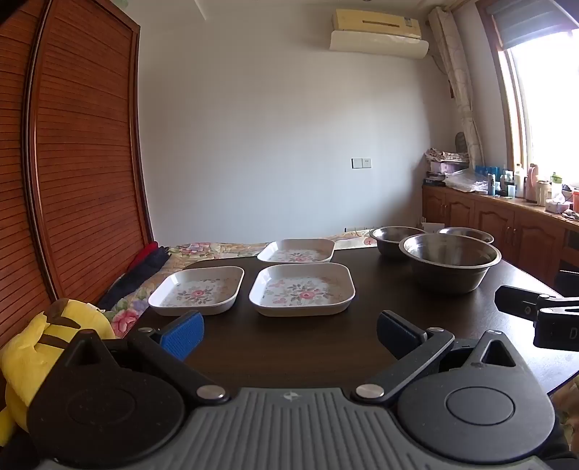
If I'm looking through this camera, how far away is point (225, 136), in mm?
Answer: Depth: 2014 mm.
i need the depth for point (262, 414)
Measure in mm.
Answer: Depth: 53 mm.
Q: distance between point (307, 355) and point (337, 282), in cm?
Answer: Roughly 18 cm.
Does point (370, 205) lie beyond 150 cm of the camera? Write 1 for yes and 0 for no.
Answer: 1
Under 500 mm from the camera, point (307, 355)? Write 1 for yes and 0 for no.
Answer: 1
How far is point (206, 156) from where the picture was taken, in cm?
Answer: Estimated at 205 cm.
